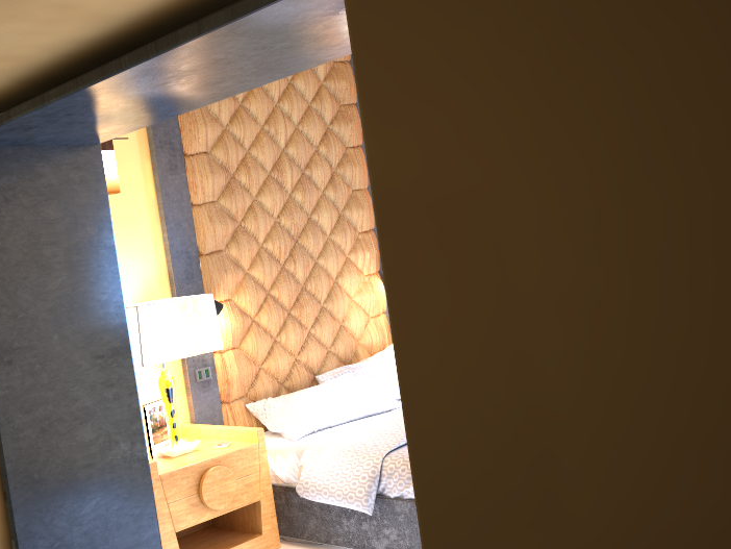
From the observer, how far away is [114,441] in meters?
3.55

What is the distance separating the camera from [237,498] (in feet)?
15.2

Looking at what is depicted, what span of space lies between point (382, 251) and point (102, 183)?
8.94ft

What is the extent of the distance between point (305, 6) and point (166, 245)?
11.0 feet

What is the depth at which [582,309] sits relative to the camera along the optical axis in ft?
3.08

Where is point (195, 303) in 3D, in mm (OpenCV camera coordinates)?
(-869, 149, 4680)

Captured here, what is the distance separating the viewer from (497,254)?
100cm

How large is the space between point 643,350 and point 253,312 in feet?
15.7

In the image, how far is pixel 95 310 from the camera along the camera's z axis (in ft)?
11.6

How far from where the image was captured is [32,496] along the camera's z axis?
3.29 m

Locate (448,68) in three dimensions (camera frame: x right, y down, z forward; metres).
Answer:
(0.09, -0.23, 1.02)

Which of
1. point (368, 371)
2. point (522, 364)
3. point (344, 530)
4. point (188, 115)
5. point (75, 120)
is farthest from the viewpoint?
point (368, 371)

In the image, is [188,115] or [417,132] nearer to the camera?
[417,132]

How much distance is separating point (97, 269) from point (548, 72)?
9.52 ft

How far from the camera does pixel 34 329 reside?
3351 millimetres

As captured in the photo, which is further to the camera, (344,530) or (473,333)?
(344,530)

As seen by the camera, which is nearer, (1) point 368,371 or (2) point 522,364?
(2) point 522,364

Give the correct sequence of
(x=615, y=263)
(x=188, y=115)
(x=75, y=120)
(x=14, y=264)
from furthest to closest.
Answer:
(x=188, y=115) → (x=14, y=264) → (x=75, y=120) → (x=615, y=263)

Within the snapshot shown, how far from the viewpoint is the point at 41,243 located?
3397 mm

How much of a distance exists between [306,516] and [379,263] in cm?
212

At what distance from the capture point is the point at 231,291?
5.48m

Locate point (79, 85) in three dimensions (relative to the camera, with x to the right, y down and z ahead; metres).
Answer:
(-0.80, -0.53, 2.57)

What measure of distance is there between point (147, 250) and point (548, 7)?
4483 mm
